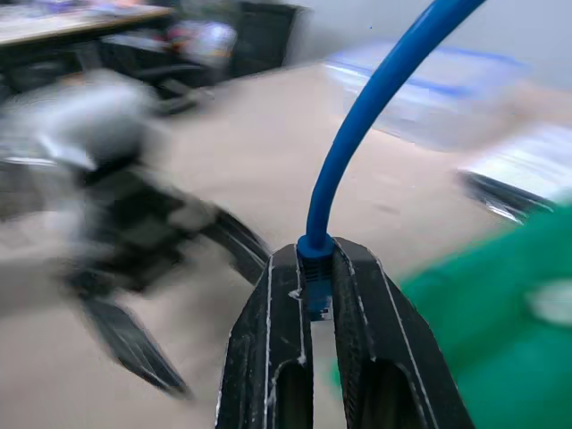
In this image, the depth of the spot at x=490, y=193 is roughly 0.325 m.
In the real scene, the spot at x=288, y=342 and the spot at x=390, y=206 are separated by 0.286 m, point to point.
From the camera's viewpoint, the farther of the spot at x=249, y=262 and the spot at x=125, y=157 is the spot at x=249, y=262.
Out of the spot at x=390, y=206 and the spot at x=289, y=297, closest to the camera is the spot at x=289, y=297.
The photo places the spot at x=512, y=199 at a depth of 0.305 m.
